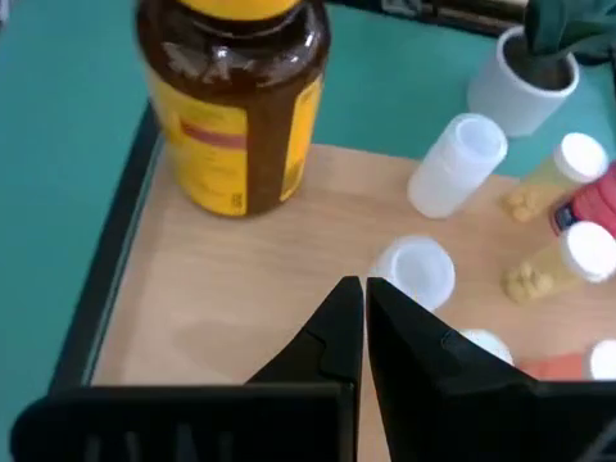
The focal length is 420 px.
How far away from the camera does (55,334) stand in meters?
0.330

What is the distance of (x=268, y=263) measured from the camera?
0.221 metres

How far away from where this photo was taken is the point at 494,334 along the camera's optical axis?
0.725ft

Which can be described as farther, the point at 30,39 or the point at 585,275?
the point at 30,39

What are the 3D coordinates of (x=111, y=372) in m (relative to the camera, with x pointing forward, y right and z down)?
(0.191, -0.088, 0.063)

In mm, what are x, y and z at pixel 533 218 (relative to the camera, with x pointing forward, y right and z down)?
(251, 140, -8)

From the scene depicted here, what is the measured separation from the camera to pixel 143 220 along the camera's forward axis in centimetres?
22.2

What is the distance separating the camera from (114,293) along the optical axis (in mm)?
204

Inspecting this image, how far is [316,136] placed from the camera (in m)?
0.434

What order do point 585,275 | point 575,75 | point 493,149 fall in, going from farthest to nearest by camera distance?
point 575,75, point 493,149, point 585,275

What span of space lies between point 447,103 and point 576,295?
30.2 cm

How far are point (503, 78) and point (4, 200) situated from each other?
0.483m

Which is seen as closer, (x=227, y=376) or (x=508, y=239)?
(x=227, y=376)

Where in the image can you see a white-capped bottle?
[420, 268]

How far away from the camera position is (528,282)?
21.8 centimetres

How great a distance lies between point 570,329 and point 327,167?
0.168 m

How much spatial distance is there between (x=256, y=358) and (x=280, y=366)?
0.144 m

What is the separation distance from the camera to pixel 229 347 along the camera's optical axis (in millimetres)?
201
